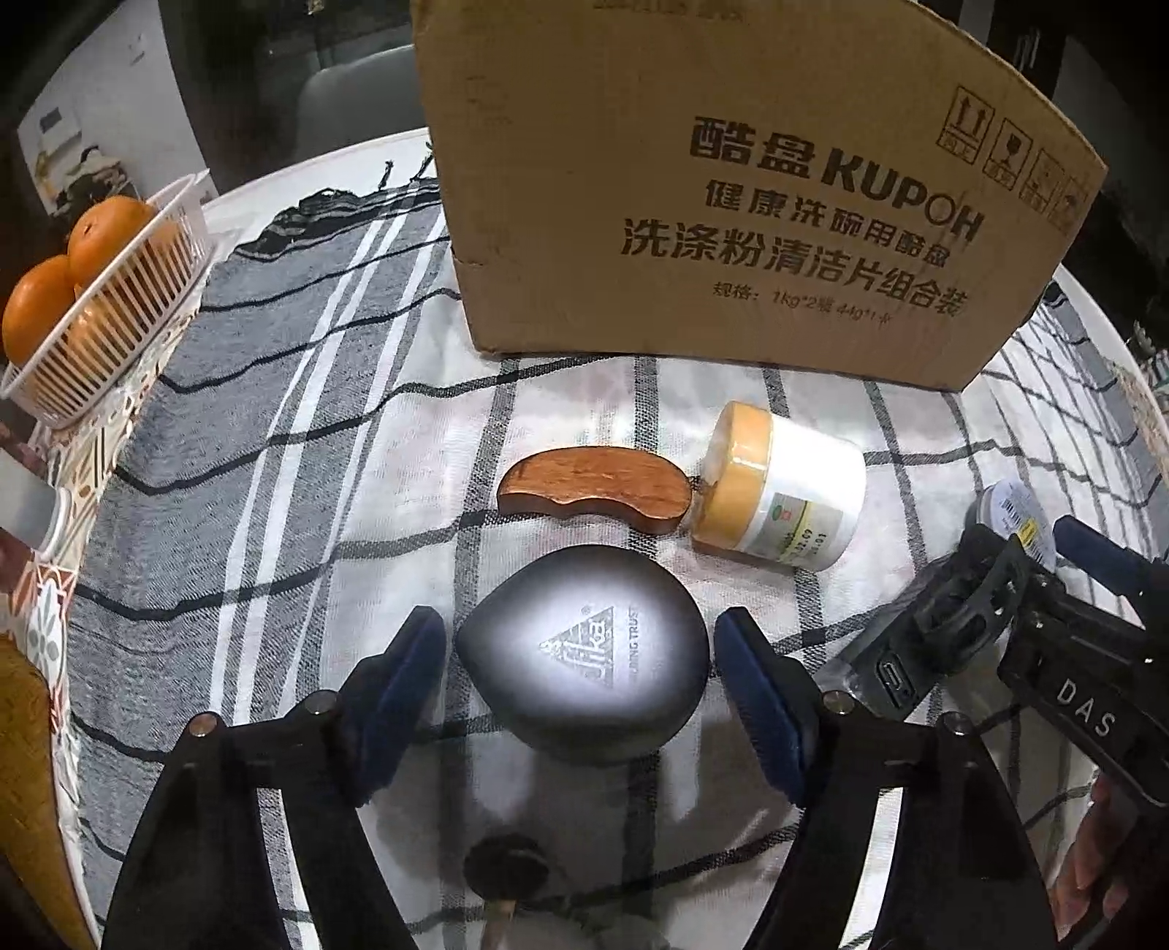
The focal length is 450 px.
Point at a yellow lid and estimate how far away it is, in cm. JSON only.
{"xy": [737, 481], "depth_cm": 10.0}
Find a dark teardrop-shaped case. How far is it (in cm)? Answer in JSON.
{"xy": [585, 651], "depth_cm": 9.2}
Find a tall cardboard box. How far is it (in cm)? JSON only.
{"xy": [730, 191], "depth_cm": 9.4}
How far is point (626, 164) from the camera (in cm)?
9.0
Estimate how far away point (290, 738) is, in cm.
5.7
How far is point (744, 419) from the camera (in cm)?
10.4
